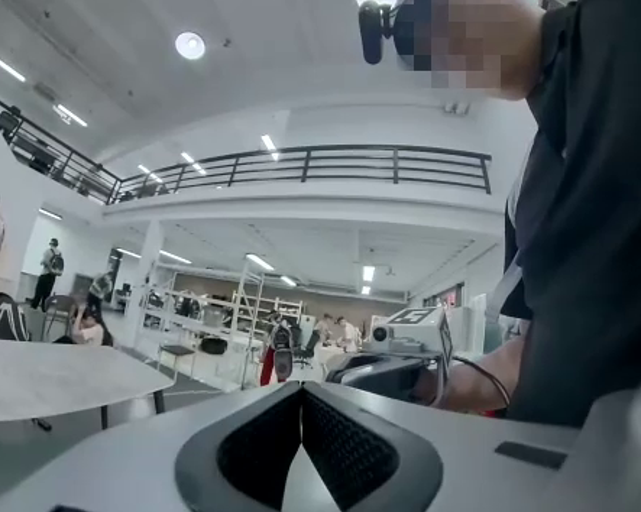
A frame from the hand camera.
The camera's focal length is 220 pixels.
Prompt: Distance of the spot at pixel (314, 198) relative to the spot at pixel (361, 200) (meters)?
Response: 0.59 m

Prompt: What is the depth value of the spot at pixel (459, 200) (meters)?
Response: Close to 2.36 m.

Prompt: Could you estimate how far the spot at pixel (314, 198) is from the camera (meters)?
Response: The spot at pixel (314, 198) sits about 2.80 m away.

